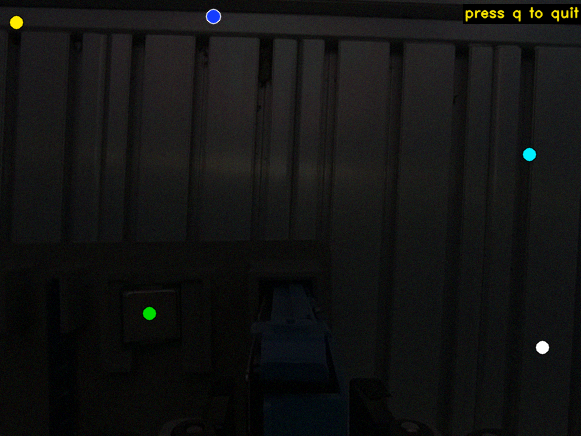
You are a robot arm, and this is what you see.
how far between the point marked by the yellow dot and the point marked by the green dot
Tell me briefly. roughly 0.202 metres
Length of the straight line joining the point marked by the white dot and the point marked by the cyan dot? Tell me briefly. Somewhere around 0.119 metres.
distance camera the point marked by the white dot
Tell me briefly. Depth: 0.272 metres.
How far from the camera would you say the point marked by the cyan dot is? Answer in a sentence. Its depth is about 0.275 metres.
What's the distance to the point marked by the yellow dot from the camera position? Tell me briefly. 0.265 metres from the camera.
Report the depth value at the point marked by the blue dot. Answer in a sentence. It's 0.268 metres away.
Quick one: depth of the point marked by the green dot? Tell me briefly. 0.246 metres, roughly.
